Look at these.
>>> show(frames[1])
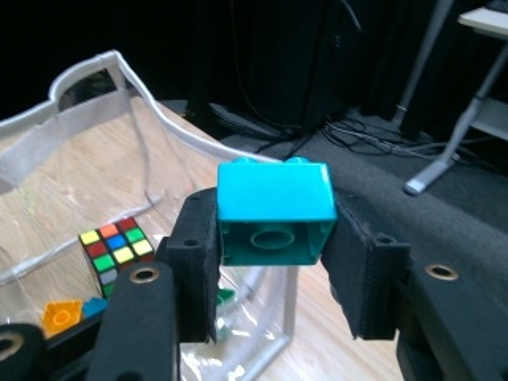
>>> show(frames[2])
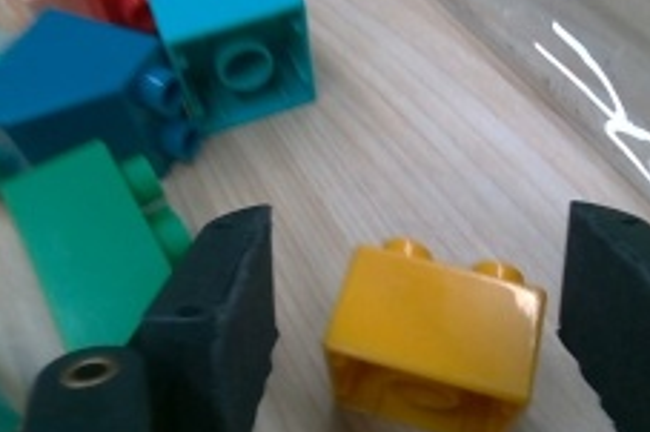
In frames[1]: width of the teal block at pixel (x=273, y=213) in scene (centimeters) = 2.9
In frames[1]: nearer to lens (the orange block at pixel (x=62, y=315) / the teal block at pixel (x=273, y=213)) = teal block
